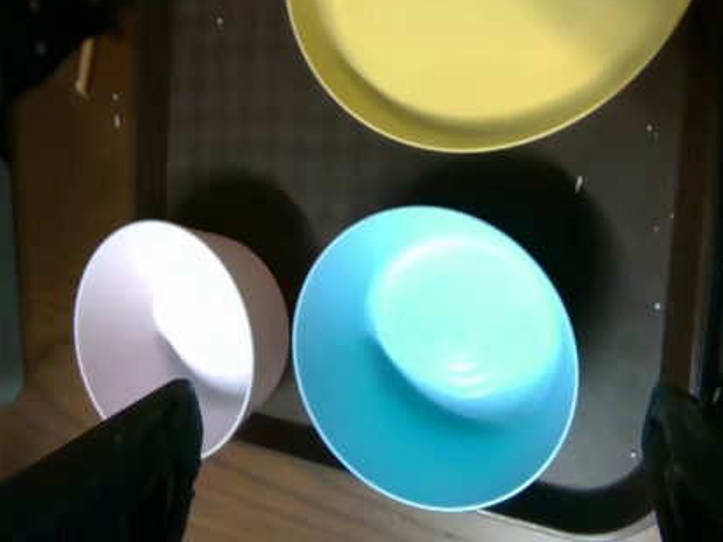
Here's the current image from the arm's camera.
Q1. Say whether the light-blue bowl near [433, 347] is less than 30cm from the pincer tips. Return a boolean.
A1. true

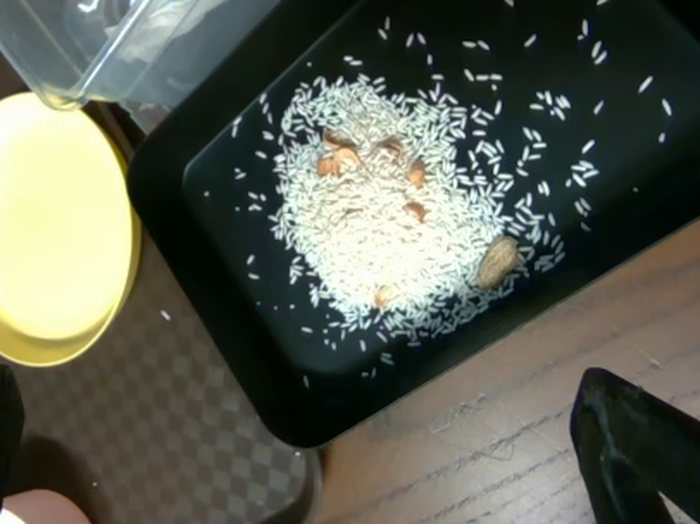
Q2. Say whether the black tray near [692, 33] is less than 30cm from the pincer tips. Return a boolean.
A2. true

